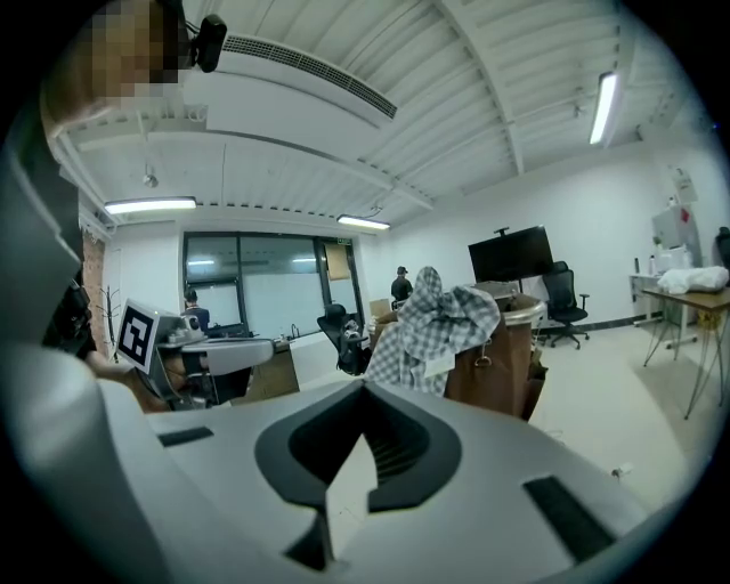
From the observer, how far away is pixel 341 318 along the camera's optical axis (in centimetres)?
205.4

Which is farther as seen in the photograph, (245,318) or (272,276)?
(272,276)

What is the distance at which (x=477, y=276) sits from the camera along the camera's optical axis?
256.4 centimetres

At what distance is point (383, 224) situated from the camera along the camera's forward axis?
3.262m

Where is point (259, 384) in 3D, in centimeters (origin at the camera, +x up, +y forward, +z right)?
(-105.6, 159.5, -115.9)

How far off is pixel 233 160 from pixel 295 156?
0.820 metres

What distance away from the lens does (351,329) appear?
1.866m

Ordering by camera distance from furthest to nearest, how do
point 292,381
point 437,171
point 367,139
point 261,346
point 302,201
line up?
1. point 302,201
2. point 437,171
3. point 292,381
4. point 367,139
5. point 261,346

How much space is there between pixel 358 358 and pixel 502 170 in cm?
390.5

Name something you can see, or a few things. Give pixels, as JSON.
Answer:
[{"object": "cloth", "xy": [436, 323]}]

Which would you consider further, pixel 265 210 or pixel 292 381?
pixel 265 210

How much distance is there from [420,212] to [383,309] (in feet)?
8.102

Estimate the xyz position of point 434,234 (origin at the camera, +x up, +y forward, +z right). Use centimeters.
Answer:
(120.4, 347.9, 151.5)

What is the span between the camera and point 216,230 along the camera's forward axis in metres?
2.485

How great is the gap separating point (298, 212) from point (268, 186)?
3.151 ft

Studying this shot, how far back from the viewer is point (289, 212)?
9.859 ft

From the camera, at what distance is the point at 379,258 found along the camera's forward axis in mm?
4391

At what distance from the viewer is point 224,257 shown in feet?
8.465
